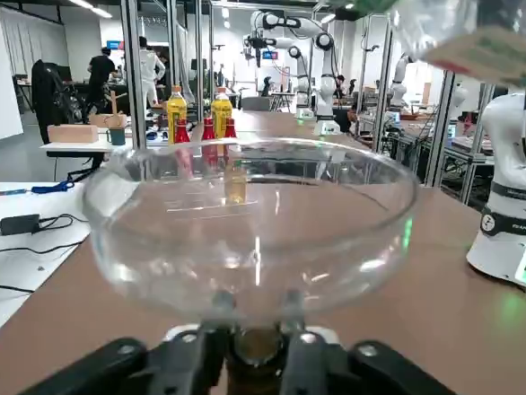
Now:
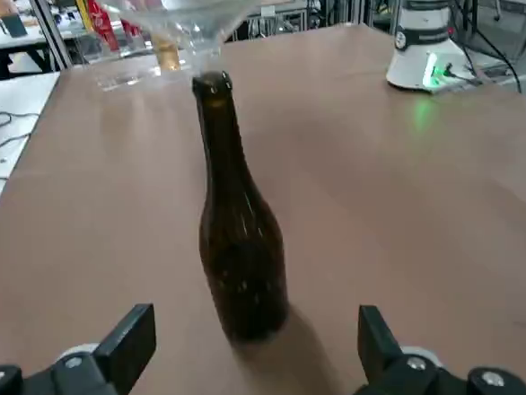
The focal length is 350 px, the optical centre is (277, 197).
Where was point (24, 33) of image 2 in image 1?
[123, 143]
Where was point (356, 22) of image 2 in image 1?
[430, 185]
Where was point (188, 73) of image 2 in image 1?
[251, 209]
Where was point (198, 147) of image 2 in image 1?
hidden
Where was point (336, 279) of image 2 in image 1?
out of view
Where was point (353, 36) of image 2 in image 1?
[427, 200]
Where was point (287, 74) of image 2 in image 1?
hidden
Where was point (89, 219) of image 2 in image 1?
hidden
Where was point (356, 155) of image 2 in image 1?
[431, 365]
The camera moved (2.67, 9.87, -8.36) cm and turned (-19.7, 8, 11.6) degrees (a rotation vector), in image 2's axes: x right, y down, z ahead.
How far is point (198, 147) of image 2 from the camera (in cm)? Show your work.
Match in image 1: hidden, so can't triangulate
Depth ≈ 76.1 cm
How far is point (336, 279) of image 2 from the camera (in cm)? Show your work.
Match in image 1: out of view, so can't triangulate
Depth ≈ 46.3 cm
